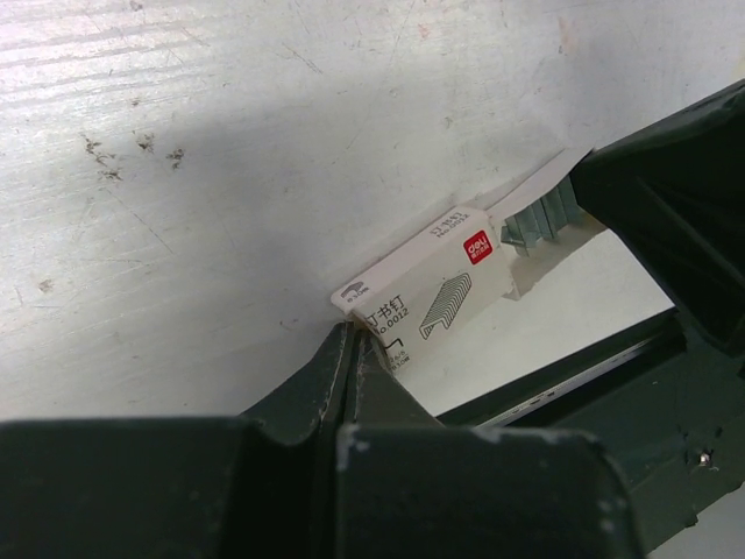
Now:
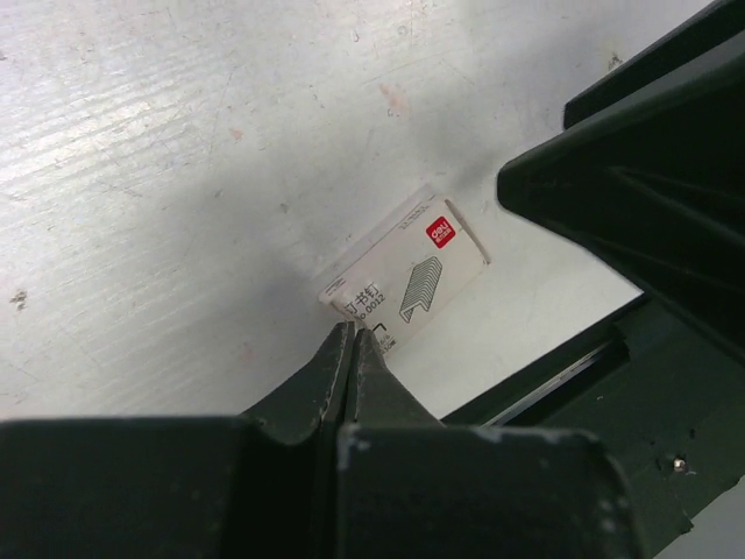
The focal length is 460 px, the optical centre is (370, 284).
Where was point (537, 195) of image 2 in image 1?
moved
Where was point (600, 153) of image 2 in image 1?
moved
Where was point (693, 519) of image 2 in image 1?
[698, 514]
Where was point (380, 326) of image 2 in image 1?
moved
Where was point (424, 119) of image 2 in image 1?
[585, 62]
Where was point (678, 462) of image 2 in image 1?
[703, 457]
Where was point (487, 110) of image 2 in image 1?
[638, 68]
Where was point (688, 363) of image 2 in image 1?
[732, 364]
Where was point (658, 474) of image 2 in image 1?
[682, 467]
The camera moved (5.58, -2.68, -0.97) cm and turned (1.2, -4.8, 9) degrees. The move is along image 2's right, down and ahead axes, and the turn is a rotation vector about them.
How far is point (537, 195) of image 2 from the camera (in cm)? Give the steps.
In image 1: it moved, so can't triangulate
Depth by eye ~ 11.8 cm
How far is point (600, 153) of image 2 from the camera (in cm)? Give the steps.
In image 1: it moved, so can't triangulate
Depth by eye ~ 9.7 cm
